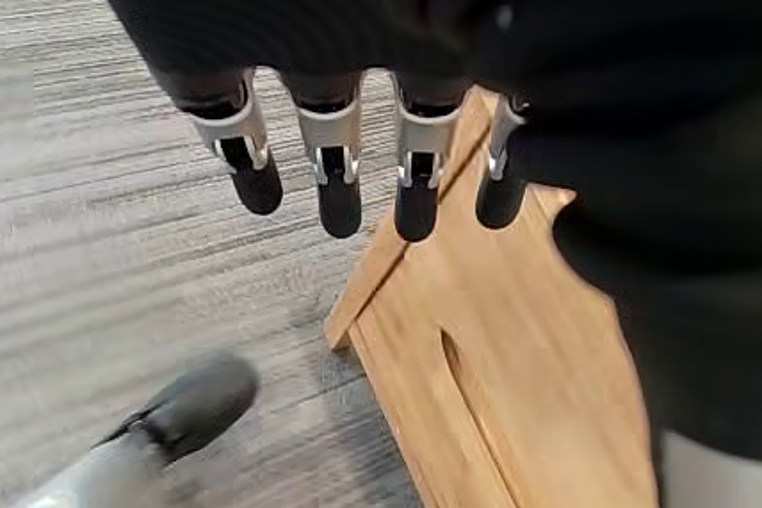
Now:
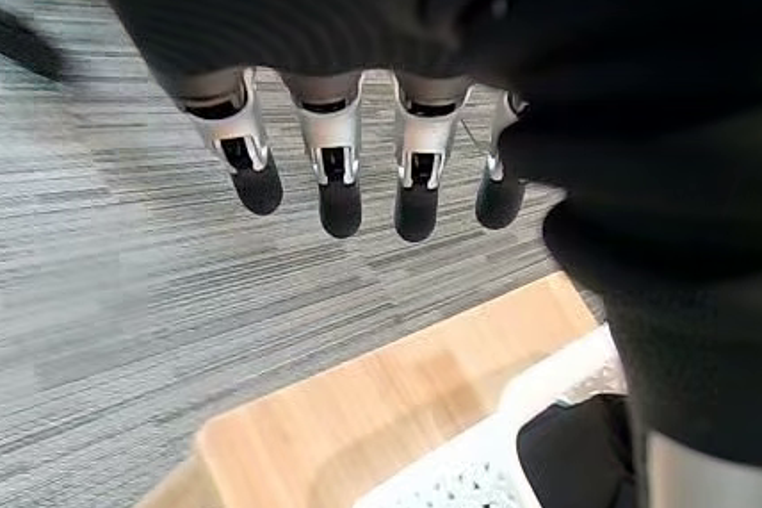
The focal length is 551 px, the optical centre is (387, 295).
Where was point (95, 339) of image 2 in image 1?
hidden
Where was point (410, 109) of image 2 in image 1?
on the gripper
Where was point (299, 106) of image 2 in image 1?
on the gripper
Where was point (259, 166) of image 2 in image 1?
on the gripper
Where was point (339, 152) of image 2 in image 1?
on the gripper
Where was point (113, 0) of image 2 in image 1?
on the gripper
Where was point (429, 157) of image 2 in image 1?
on the gripper
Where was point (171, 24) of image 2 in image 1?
on the gripper
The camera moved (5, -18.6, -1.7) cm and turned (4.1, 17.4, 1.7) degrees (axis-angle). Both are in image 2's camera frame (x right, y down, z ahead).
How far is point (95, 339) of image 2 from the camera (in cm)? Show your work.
In image 1: hidden, so can't triangulate
Depth by eye ≈ 68.7 cm
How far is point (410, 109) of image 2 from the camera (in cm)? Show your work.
In image 1: it moves with the camera, so can't triangulate
Depth by eye ≈ 14.4 cm
